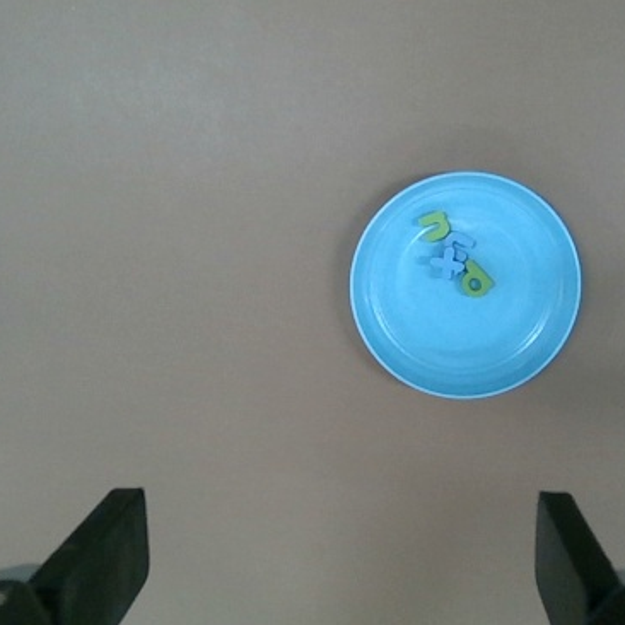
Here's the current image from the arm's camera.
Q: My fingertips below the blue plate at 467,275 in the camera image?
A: yes
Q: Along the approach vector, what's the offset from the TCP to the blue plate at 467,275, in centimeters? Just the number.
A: 42.6
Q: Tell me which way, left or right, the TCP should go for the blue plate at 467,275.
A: right
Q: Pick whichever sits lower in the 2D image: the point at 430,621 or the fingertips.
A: the point at 430,621
